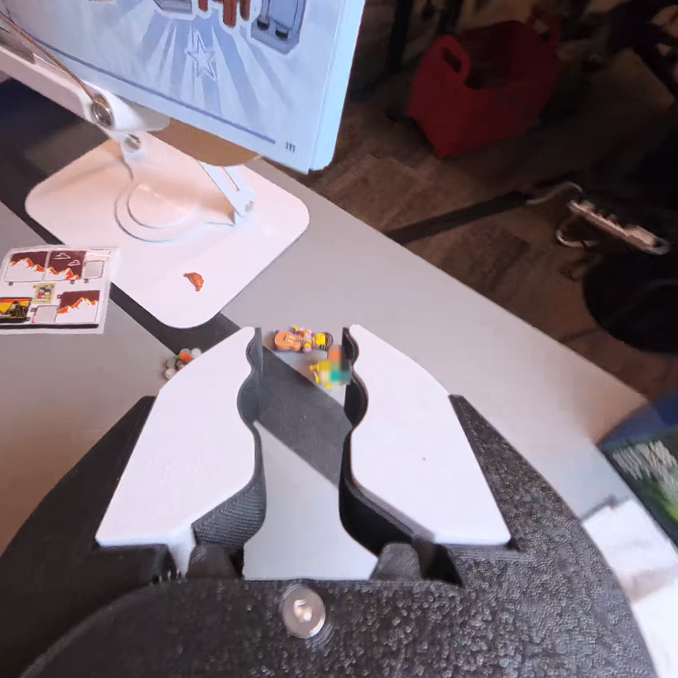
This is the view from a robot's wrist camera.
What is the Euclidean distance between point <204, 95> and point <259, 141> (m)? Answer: about 0.024 meters
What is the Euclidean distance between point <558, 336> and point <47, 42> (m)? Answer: about 1.296 meters
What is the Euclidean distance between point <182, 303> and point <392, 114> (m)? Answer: about 1.603 meters
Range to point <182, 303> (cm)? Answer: about 28.2 centimeters
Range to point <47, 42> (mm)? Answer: about 141 millimeters
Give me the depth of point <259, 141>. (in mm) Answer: about 134 millimeters
